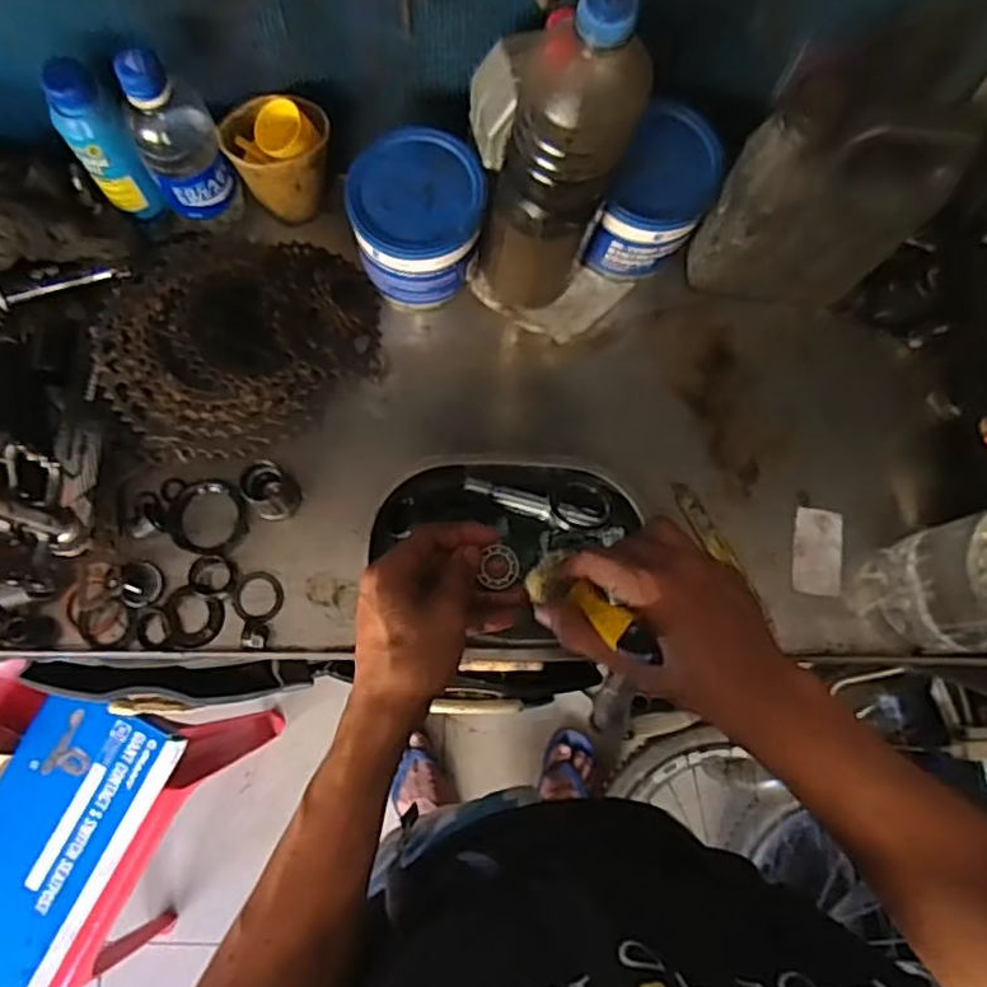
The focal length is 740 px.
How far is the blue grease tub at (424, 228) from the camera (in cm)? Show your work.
Opposite edges: (414, 127), (414, 308)
Real span ≈ 14.5 cm
Apparent span = 308 - 127 = 181 px
Depth = focal length · real span / apparent span = 740 · 14.5 / 181 = 59.3 cm
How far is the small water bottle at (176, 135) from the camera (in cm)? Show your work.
Opposite edges: (136, 47), (212, 221)
Real span ≈ 14.6 cm
Apparent span = √((212 - 136)² + (221 - 47)²) = 190 px
Depth = focal length · real span / apparent span = 740 · 14.6 / 190 = 56.9 cm
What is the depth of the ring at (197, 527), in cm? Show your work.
Opposite edges: (166, 518), (248, 518)
Real span ≈ 6.6 cm
Apparent span = 248 - 166 = 82 px
Depth = focal length · real span / apparent span = 740 · 6.6 / 82 = 59.6 cm
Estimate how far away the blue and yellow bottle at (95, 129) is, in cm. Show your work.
Opposite edges: (48, 60), (151, 219)
Real span ≈ 14.6 cm
Apparent span = √((151 - 48)² + (219 - 60)²) = 189 px
Depth = focal length · real span / apparent span = 740 · 14.6 / 189 = 57.2 cm
